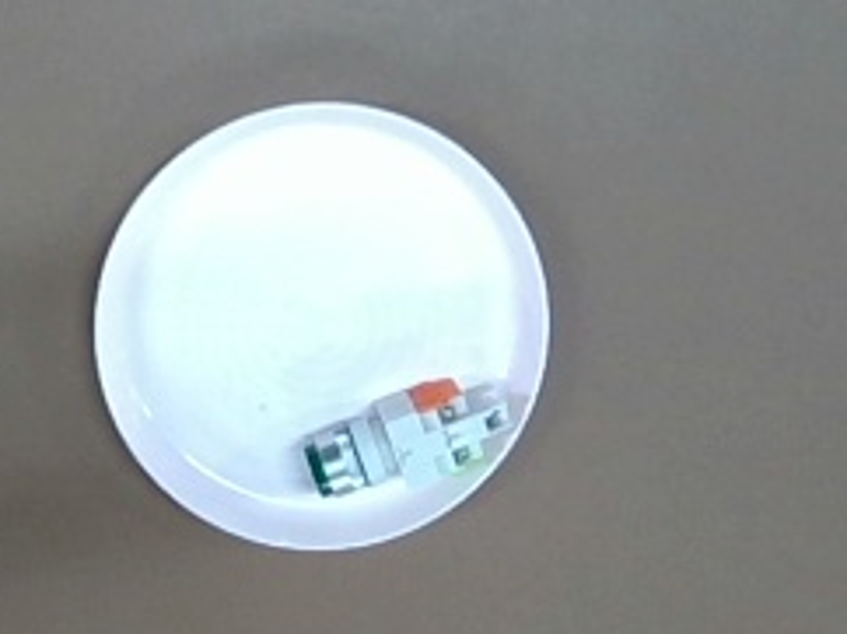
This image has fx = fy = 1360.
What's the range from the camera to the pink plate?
56.1 cm.
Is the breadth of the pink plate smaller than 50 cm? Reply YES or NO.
YES.
